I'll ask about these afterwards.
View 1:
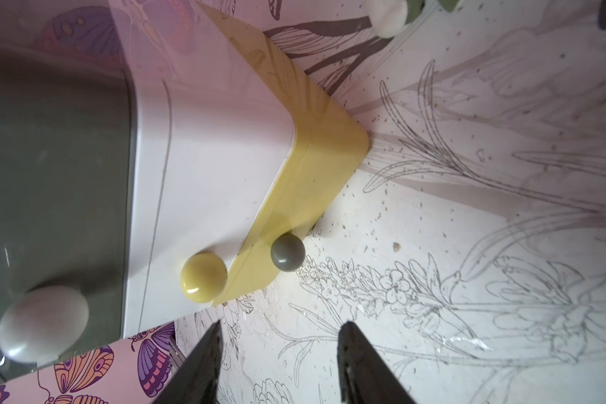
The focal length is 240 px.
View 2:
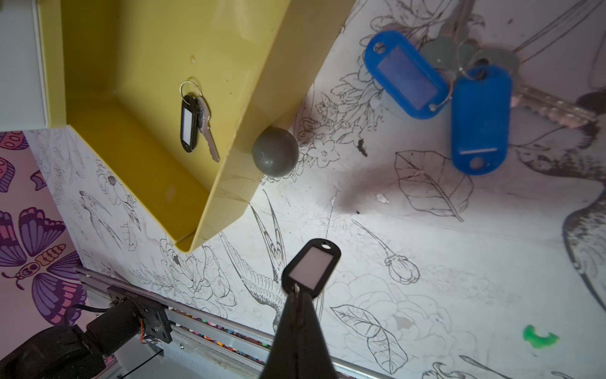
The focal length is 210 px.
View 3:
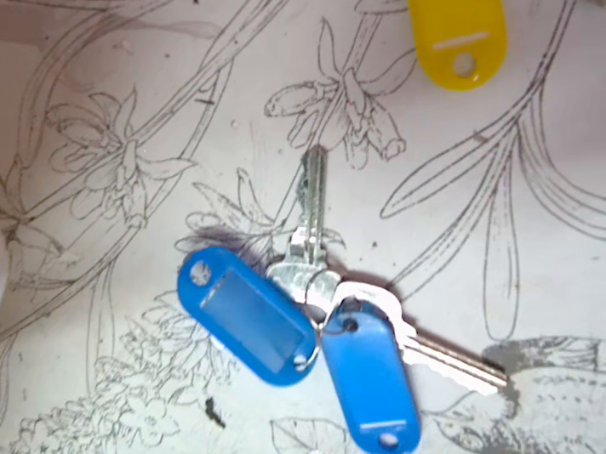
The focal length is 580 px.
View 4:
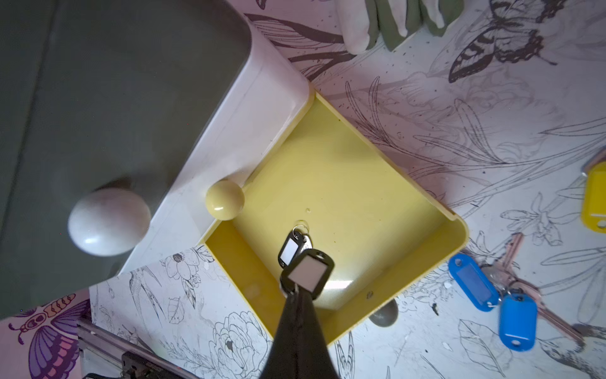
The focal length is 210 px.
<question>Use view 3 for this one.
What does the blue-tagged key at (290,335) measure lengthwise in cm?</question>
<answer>close to 4.9 cm</answer>
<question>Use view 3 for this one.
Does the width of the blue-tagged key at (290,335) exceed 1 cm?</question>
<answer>Yes.</answer>
